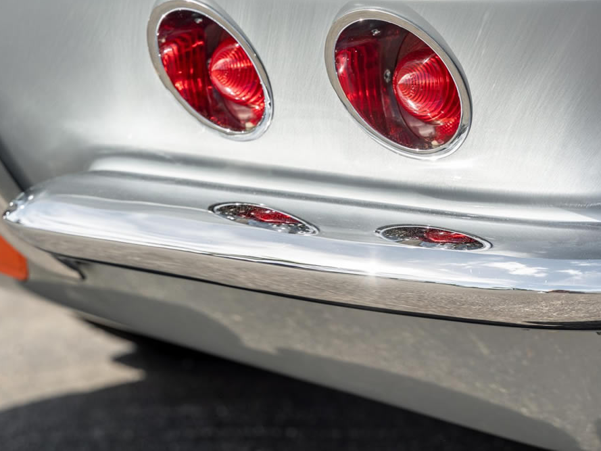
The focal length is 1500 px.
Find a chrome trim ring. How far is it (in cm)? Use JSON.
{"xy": [433, 46], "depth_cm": 101.6}
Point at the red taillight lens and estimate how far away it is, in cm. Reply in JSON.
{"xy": [398, 84], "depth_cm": 105.0}
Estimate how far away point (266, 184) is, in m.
1.133
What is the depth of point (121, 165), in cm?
120.4
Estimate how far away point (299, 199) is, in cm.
110.8
